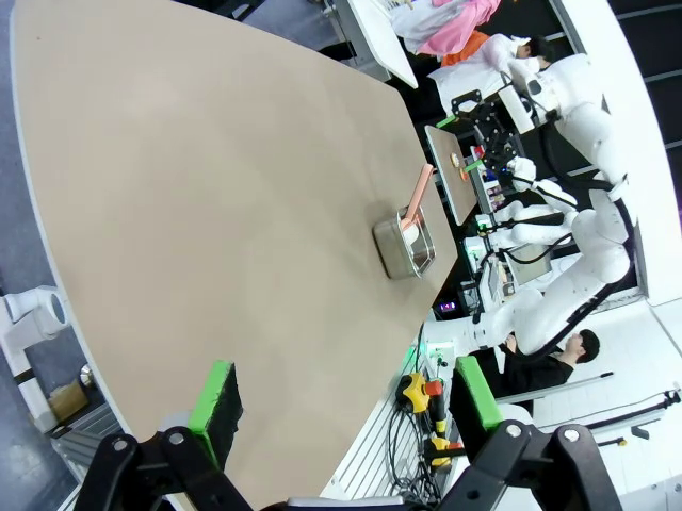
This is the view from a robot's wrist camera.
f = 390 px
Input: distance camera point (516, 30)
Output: 390.4 centimeters
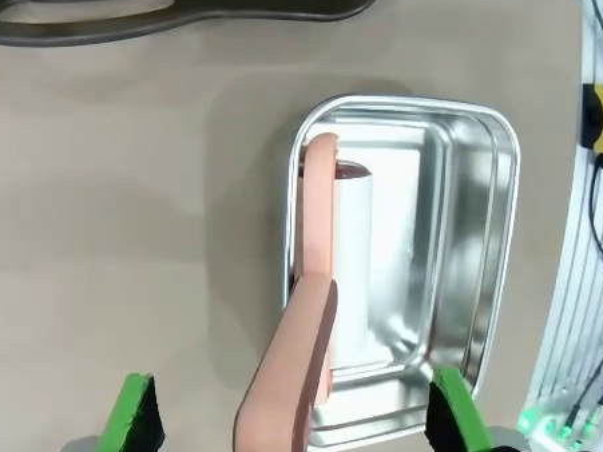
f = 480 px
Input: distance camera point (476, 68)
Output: 28.2 centimeters
